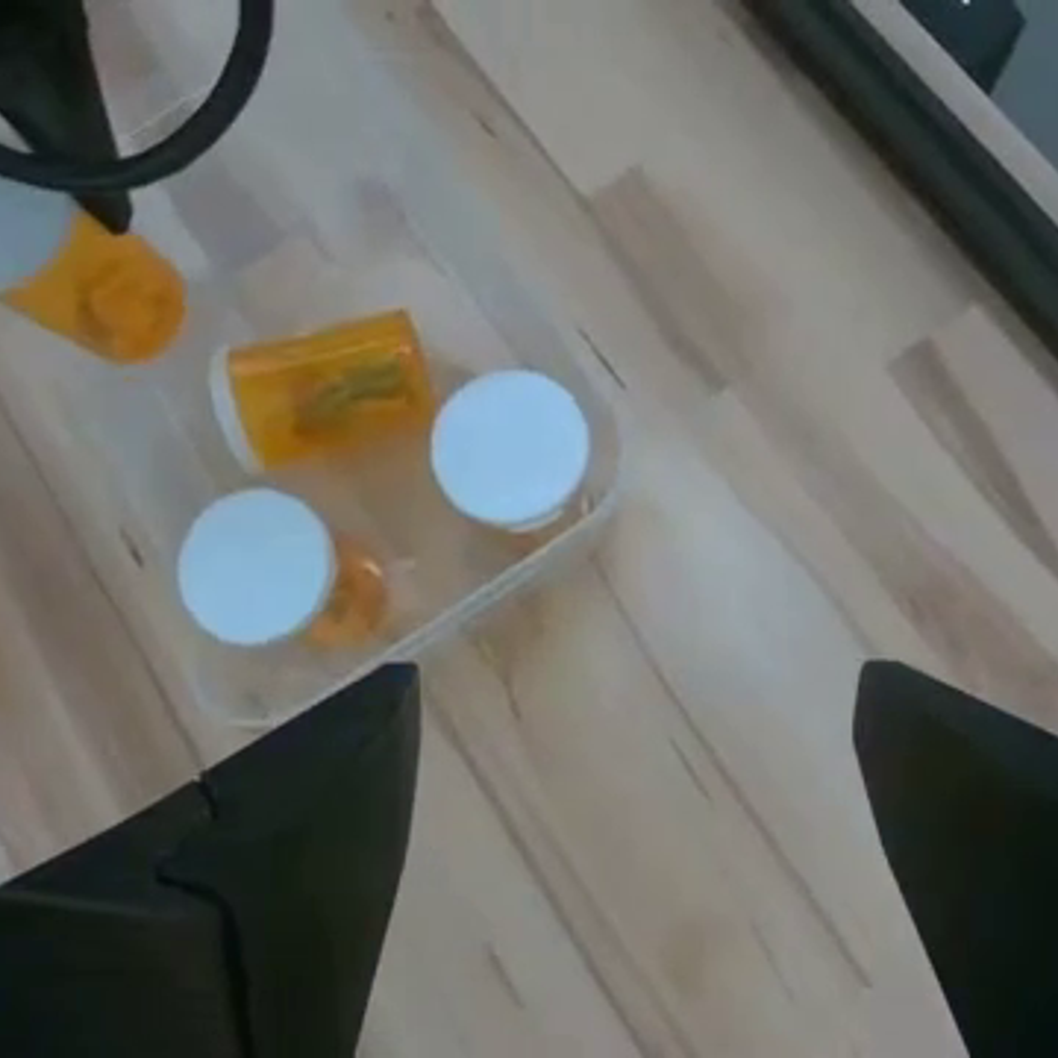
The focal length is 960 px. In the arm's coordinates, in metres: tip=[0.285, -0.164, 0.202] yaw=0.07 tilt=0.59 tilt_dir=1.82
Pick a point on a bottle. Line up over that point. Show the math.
Bottle: at (51, 263)
Where the gripper would land: (658, 730)
Offset right in the image: about -0.158 m
Offset up in the image: about 0.119 m
Image right, in the arm's axes = (cos(yaw), sin(yaw)) = (cos(0.07), sin(0.07)) = (0.998, 0.070)
Image up, in the arm's axes = (-sin(yaw), cos(yaw)) = (-0.070, 0.998)
Move = offset right * image right + offset up * image up = -0.158 * (0.998, 0.070) + 0.119 * (-0.070, 0.998) = (-0.166, 0.108) m
Target = tip + move = (0.285, -0.164) + (-0.166, 0.108) = (0.119, -0.056) m
Distance to move = sqrt((-0.166)^2 + 0.108^2) = 0.198 m
Lined up to begin with (within 0.02 m)? 0.198 >= 0.02, so no
